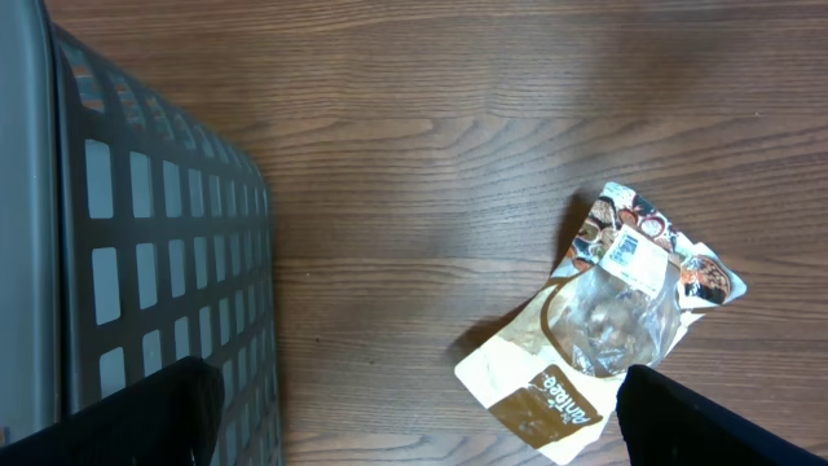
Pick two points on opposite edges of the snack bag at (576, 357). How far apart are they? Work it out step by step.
True span ≈ 20.9 cm
Endpoints: (515, 432), (680, 232)
Span in pixels = √((680 − 515)² + (432 − 232)²) = 259 px
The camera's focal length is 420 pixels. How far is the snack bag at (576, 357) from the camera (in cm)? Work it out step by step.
Distance from the camera = focal length × true span ÷ span in pixels = 420 × 20.9 ÷ 259 = 33.9 cm
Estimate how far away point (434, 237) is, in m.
0.38
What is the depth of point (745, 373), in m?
0.37
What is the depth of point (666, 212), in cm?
36.4
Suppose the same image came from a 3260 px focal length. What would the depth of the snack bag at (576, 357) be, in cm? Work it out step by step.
Distance from the camera = focal length × true span ÷ span in pixels = 3260 × 20.9 ÷ 259 = 263.1 cm
